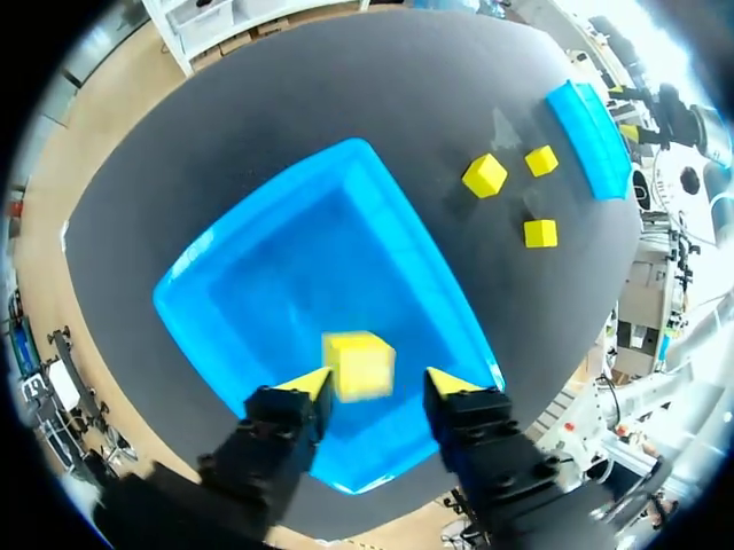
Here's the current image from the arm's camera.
Please verify whether the lens is less than 9 centimeters from the spot at (458, 300).
A. No B. Yes
A. No
Of the spot at (178, 299) and the spot at (406, 148), which is a longer way from the camera?
A. the spot at (178, 299) B. the spot at (406, 148)
B. the spot at (406, 148)
the depth at the spot at (349, 126)?
A. 11.0 centimeters B. 18.8 centimeters C. 6.4 centimeters
B. 18.8 centimeters
How much distance separates the camera from the spot at (462, 190)?
A. 46.0 centimeters B. 22.3 centimeters
B. 22.3 centimeters
Does the spot at (380, 306) fall at a range of less than 40 centimeters from the camera?
A. No B. Yes
B. Yes
